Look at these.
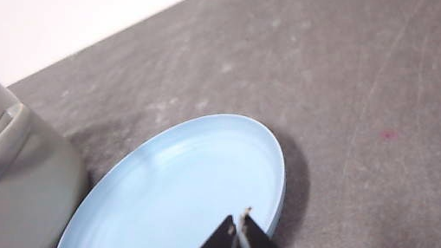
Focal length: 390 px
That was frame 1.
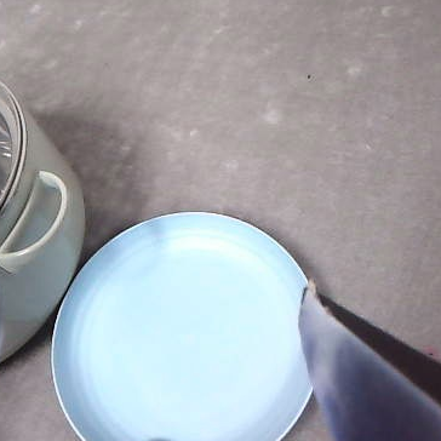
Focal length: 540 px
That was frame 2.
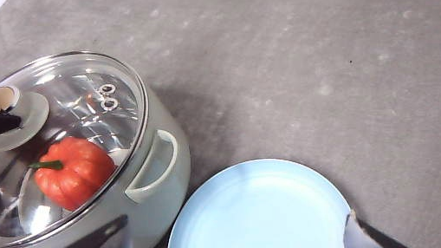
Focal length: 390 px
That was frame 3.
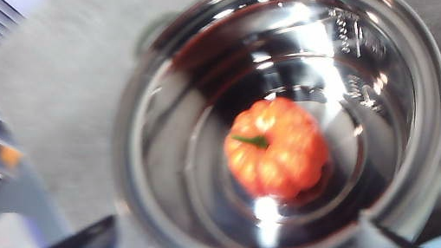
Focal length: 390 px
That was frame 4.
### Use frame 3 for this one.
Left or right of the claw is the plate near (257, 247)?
right

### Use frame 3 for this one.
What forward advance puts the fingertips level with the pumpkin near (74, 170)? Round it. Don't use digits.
twenty-six centimetres

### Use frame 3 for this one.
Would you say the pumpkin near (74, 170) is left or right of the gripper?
left

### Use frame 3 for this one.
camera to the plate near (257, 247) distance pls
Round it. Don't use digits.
forty-two centimetres

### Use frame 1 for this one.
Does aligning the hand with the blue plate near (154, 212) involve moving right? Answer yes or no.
no

